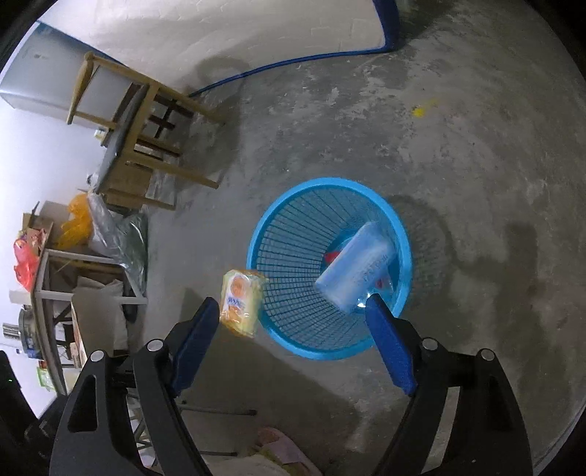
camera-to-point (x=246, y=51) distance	26.1 inches.
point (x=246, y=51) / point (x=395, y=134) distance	28.1 inches.
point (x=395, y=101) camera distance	18.0 inches.
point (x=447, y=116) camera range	14.9 inches.
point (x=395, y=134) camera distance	17.9 inches.
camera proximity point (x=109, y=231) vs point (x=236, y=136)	Point (x=236, y=136).
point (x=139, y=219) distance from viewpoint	46.1 inches.
